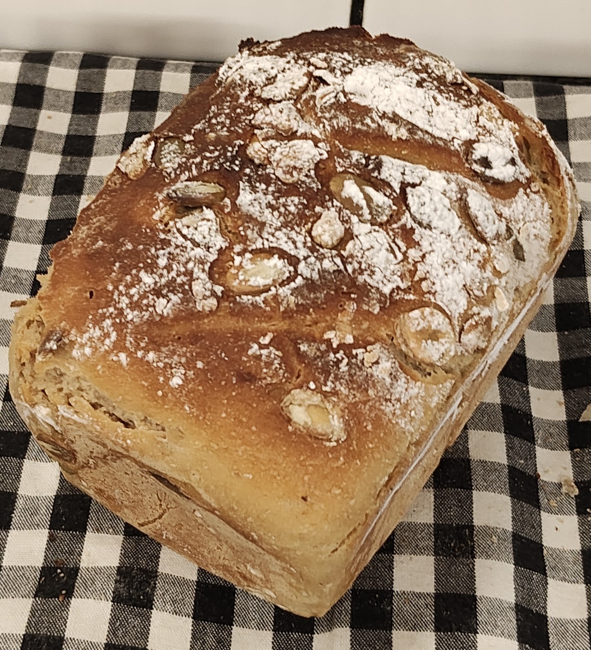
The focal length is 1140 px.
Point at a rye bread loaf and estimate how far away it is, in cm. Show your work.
Pixel: (292, 305)
Opposite edges: (124, 514), (474, 83)
Size in the image = √((474 − 124)² + (514 − 83)²) = 555 px
Physical size ≈ 17.6 cm
Depth = focal length × physical size ÷ size in the image = 1140 × 17.6 ÷ 555 = 36.2 cm
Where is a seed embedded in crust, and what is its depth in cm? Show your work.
Pixel: (257, 273)
Opposite edges: (226, 281), (290, 265)
Size in the image = √((290 − 226)² + (281 − 265)²) = 66 px
Physical size ≈ 2.1 cm
Depth = focal length × physical size ÷ size in the image = 1140 × 2.1 ÷ 66 = 36.3 cm
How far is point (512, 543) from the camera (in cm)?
41.6
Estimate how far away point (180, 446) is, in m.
0.339
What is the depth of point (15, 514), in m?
0.414
